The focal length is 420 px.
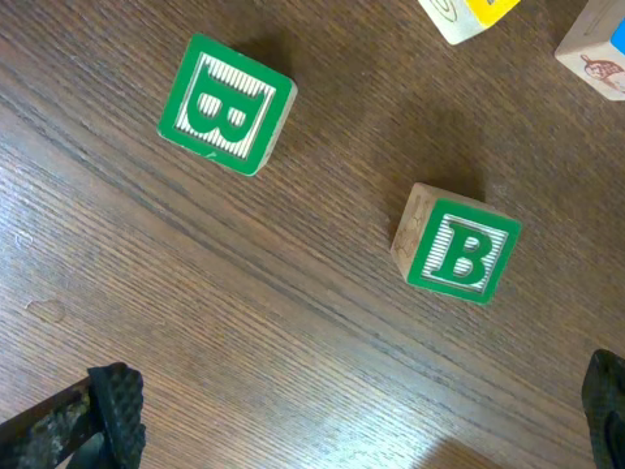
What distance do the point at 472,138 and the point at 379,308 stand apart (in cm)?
7.5

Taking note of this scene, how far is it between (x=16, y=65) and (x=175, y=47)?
0.053m

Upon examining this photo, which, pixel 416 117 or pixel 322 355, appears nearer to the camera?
pixel 416 117

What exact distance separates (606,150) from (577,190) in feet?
0.059

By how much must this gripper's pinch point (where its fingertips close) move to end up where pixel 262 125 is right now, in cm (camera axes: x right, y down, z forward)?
(-2.2, -6.5, 2.8)

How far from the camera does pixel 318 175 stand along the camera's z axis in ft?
0.511

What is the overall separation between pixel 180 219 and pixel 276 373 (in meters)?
0.074

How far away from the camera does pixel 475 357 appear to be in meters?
0.176

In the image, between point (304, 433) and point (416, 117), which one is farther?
point (304, 433)

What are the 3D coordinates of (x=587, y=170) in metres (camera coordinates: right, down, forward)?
(0.106, -0.025, 0.153)

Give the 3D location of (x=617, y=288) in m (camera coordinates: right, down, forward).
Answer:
(0.128, 0.023, 0.166)

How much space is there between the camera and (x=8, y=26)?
0.477 ft

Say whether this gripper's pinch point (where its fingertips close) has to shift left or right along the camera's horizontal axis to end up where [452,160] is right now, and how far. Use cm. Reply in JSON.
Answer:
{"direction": "right", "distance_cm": 4.4}

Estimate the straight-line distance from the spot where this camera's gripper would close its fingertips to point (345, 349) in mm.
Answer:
82

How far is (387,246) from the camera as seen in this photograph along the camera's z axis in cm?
16.3

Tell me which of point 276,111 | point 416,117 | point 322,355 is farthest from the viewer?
point 322,355

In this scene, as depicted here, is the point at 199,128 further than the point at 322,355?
No

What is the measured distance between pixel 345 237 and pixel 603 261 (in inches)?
4.21

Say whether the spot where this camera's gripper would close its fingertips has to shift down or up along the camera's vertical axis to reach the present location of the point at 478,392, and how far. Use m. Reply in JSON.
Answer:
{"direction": "down", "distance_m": 0.036}

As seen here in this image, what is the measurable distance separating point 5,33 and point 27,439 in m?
0.137

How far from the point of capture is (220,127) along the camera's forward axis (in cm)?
12.3

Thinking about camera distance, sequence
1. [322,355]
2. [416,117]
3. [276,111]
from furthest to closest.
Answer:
1. [322,355]
2. [416,117]
3. [276,111]

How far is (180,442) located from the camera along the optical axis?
0.189 metres

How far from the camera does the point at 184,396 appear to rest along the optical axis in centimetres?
18.2

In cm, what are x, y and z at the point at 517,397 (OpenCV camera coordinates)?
(9.2, 7.3, 18.1)

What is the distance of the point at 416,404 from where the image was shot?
7.18 inches

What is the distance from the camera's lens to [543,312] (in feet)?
0.555
